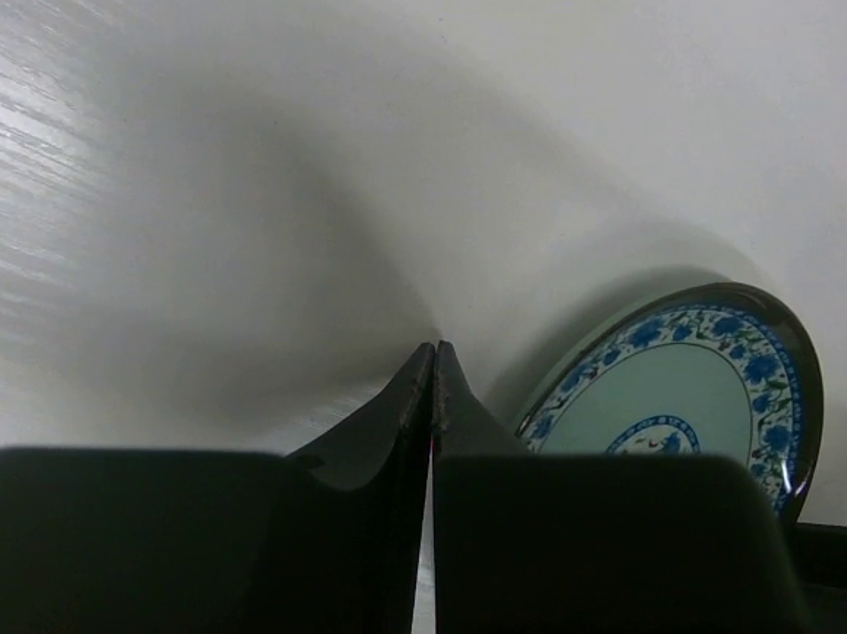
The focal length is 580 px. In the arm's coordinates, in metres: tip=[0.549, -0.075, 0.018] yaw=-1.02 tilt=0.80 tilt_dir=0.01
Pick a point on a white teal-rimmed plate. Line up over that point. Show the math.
White teal-rimmed plate: pixel (708, 371)
Where the gripper would land: (429, 349)
Error right in the picture ~ 0.104 m
Error up in the picture ~ -0.022 m
Picture right, in the arm's axes = (cos(yaw), sin(yaw)) = (cos(-1.02), sin(-1.02)) = (0.523, -0.852)
Picture up, in the arm's axes = (-sin(yaw), cos(yaw)) = (0.852, 0.523)
Move = error right * picture right + error up * picture up = 0.104 * (0.523, -0.852) + (-0.022) * (0.852, 0.523) = (0.036, -0.100) m
New position = tip + move = (0.549, -0.075) + (0.036, -0.100) = (0.585, -0.175) m
Length of the move = sqrt(0.036**2 + (-0.100)**2) = 0.106 m
Already lined up (within 0.02 m)? 0.106 >= 0.02, so no
